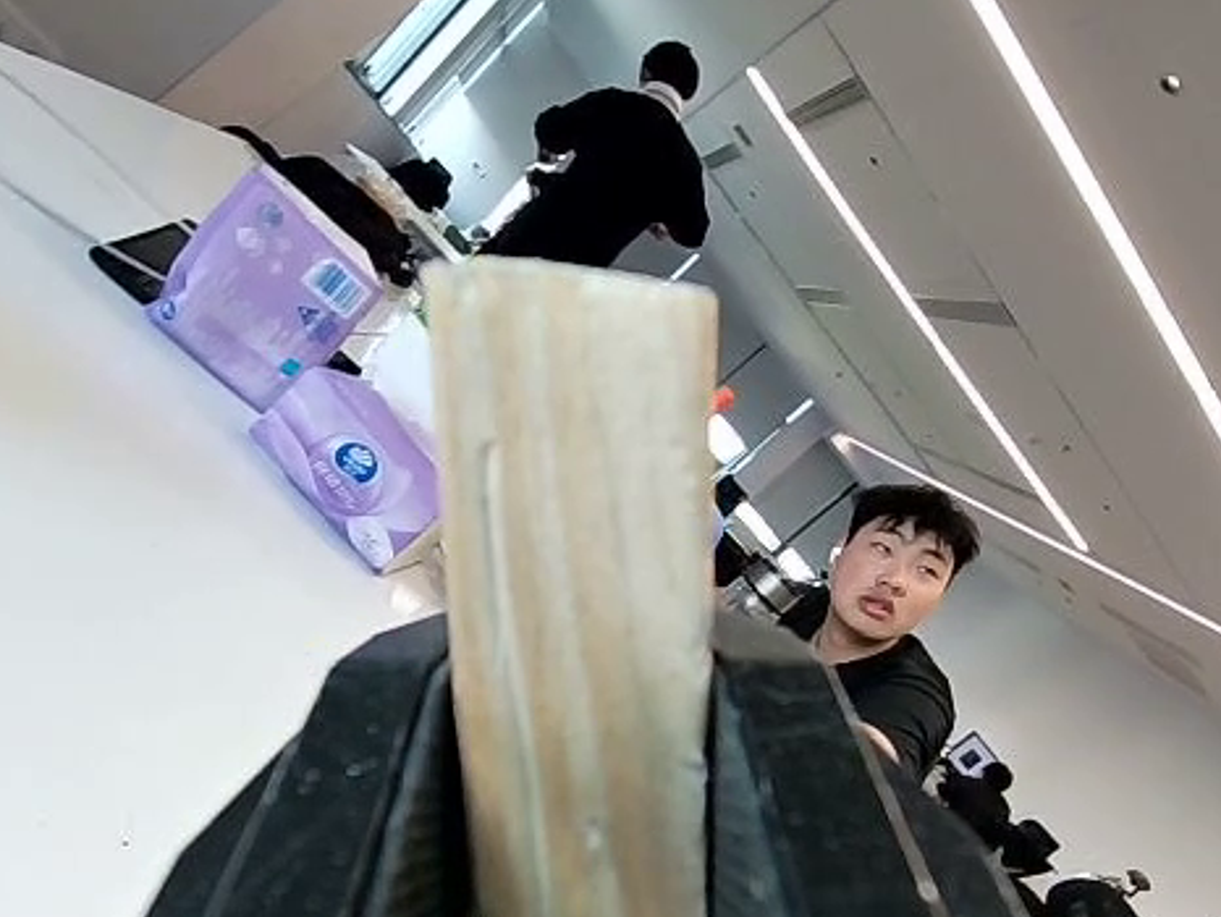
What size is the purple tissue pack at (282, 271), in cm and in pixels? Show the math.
Actual span ≈ 11.9 cm
Endpoints: (203, 365), (326, 219)
Apparent span = sqrt((326 - 203)^2 + (365 - 219)^2) = 191 px
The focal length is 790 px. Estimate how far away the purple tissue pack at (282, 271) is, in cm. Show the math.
Depth = focal length * actual span / apparent span = 790 * 11.9 / 191 = 49.2 cm
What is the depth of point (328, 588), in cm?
41.8
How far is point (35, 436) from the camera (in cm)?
31.1
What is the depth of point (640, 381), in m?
0.068
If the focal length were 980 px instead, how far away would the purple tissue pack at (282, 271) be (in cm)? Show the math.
Depth = focal length * actual span / apparent span = 980 * 11.9 / 191 = 61.1 cm
